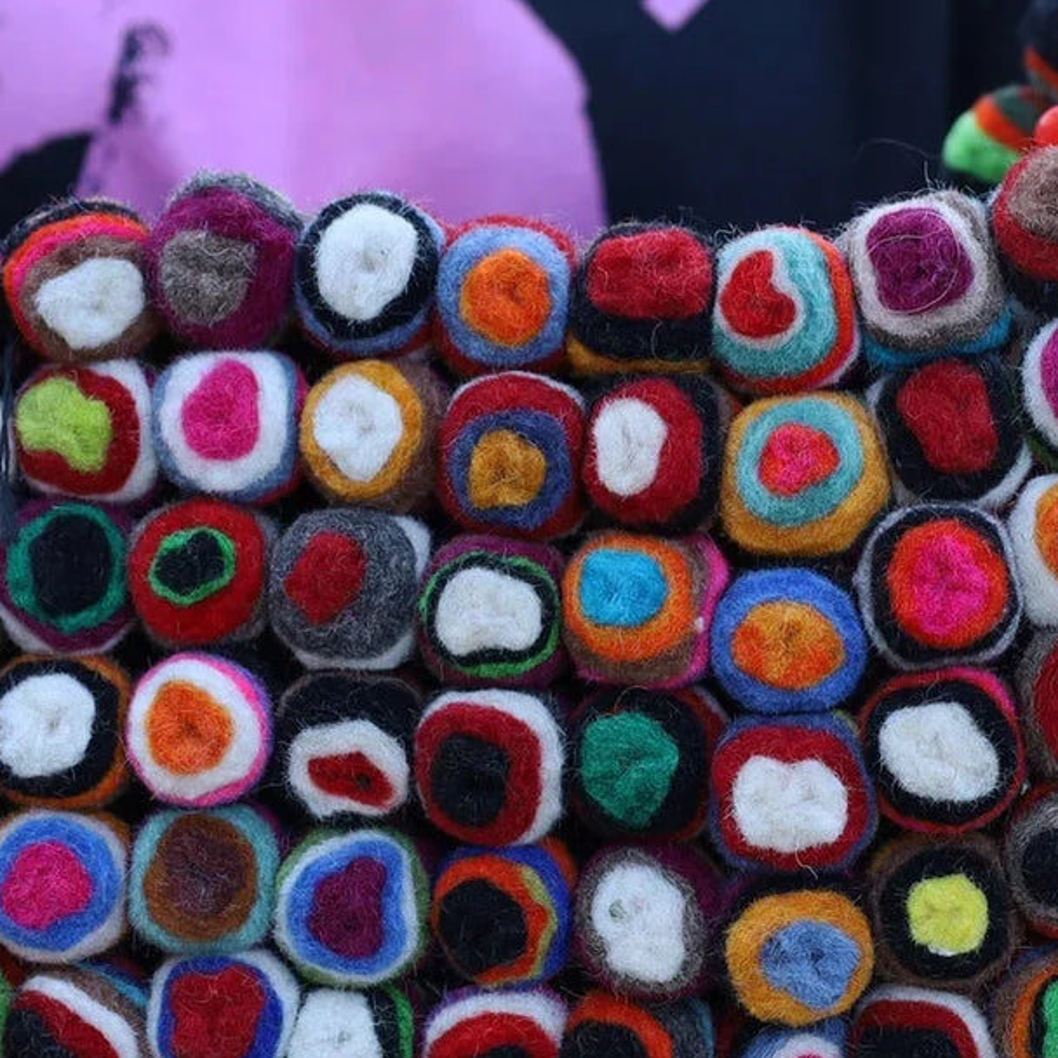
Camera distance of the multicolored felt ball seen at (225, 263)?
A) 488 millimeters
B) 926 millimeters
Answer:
A
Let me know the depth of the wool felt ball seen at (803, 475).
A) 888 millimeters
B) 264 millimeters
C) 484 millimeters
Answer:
C
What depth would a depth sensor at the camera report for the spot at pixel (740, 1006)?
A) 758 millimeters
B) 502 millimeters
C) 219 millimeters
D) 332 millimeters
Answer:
B
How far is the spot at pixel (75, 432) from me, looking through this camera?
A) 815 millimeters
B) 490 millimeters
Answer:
B
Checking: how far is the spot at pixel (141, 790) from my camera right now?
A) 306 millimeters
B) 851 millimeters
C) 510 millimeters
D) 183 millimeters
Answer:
C
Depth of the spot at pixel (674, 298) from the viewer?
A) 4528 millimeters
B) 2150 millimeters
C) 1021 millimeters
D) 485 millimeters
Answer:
D
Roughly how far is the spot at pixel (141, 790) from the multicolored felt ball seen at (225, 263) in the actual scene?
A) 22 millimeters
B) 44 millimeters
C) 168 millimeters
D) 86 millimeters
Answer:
D
